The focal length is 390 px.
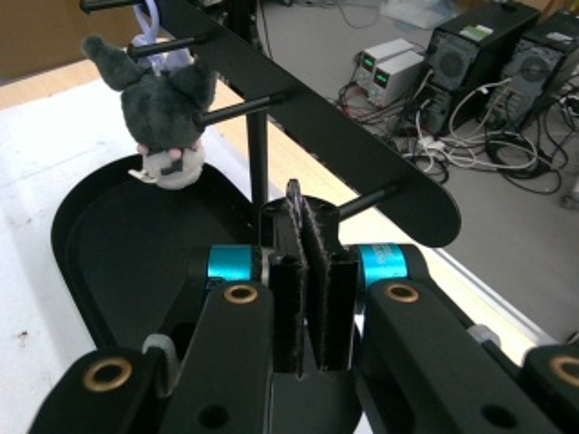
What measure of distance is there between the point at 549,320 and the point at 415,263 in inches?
47.72

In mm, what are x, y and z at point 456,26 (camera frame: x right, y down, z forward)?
(535, -615, 1310)

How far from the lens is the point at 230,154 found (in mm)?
421

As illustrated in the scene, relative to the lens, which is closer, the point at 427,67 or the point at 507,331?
the point at 507,331

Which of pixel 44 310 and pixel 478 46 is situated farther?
pixel 478 46

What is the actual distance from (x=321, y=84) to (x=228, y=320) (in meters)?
1.789

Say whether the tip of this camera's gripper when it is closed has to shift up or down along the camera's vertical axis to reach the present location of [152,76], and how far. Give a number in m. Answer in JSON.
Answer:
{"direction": "up", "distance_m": 0.107}

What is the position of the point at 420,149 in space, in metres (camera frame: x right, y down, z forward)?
(0.460, -0.240, 1.435)

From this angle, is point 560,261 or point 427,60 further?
point 427,60

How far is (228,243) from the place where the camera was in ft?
1.127

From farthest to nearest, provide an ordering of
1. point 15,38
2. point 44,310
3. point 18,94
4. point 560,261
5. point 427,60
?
point 15,38, point 427,60, point 560,261, point 18,94, point 44,310

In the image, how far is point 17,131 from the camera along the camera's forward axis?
16.47 inches

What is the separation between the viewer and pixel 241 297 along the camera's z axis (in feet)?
0.237

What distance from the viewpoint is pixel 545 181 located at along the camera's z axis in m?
1.401

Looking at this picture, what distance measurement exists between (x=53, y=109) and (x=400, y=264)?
19.43 inches

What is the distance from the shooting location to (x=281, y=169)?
0.437 metres

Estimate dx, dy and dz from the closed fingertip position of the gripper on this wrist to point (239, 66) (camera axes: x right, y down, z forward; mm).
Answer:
(-23, -80, 73)

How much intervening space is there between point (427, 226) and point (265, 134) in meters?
0.122

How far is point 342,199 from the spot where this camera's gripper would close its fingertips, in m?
0.304

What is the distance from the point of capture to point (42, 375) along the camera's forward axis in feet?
0.854

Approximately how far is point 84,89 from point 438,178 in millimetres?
1182

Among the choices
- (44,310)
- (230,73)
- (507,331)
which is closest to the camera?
(230,73)

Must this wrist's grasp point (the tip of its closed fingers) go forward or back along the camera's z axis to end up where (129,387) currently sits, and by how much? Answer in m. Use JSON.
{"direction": "back", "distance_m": 0.062}

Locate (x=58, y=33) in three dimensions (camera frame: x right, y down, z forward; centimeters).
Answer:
(-100.1, -79.8, 160.9)

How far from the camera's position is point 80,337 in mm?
280

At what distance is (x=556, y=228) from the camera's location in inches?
50.08

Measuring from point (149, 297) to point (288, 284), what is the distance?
0.257 metres
